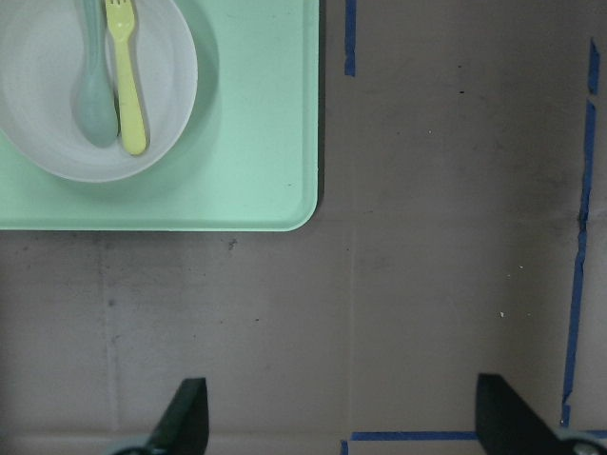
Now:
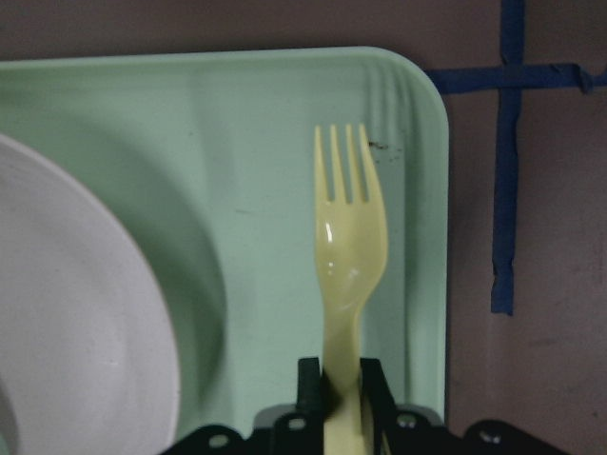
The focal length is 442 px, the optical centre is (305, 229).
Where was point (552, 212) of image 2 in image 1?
[371, 24]
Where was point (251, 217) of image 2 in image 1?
[233, 19]
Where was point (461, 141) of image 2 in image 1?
out of view
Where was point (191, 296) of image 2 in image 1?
[204, 55]
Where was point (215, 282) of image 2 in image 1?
[215, 48]
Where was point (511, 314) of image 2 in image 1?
[353, 74]
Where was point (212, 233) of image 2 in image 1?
[215, 25]
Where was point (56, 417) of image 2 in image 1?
[138, 110]
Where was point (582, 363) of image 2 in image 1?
[388, 102]
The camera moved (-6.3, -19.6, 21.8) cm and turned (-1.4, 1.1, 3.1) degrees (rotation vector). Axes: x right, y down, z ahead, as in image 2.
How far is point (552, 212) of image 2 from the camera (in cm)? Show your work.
In image 1: (371, 24)
Lens distortion: small
Without the rotation = (371, 24) rotated by (1.4, -1.1, -3.1) degrees = (352, 8)
Disparity in y = 8 - 212 = -204 px
Pixels from centre = 8 - 229 = -221 px
Depth = (focal length × move down - pixels from centre × move ahead) / disparity = (442 × (-19.6) - (-221) × 21.8) / (-204) = (-8663.2 - (-4817.8)) / (-204) = -3845.4 / (-204) = 18.9 cm
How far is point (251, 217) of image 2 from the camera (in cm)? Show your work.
In image 1: (233, 19)
Lens distortion: small
Without the rotation = (233, 19) rotated by (1.4, -1.1, -3.1) degrees = (212, 9)
Disparity in y = 9 - 217 = -208 px
Pixels from centre = 9 - 229 = -220 px
Depth = (focal length × move down - pixels from centre × move ahead) / disparity = (442 × (-19.6) - (-220) × 21.8) / (-208) = (-8663.2 - (-4796)) / (-208) = -3867.2 / (-208) = 18.6 cm
